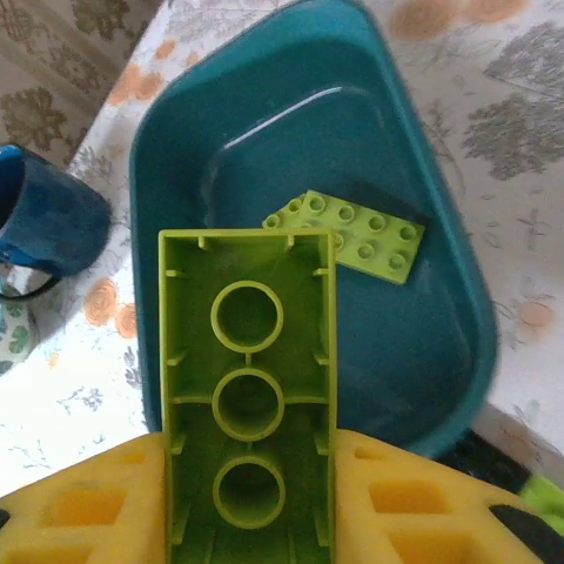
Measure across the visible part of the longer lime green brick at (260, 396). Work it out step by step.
Actual size ≈ 3.1 cm
Edges: (162, 396), (335, 396)
Apparent size = 335 - 162 = 173 px
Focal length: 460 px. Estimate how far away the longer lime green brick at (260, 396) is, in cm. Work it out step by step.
Depth = focal length * actual size / apparent size = 460 * 3.1 / 173 = 8.2 cm
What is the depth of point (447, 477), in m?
0.07
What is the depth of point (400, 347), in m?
0.23
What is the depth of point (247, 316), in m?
0.09
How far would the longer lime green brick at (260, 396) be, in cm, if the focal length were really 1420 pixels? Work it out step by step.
Depth = focal length * actual size / apparent size = 1420 * 3.1 / 173 = 25.4 cm
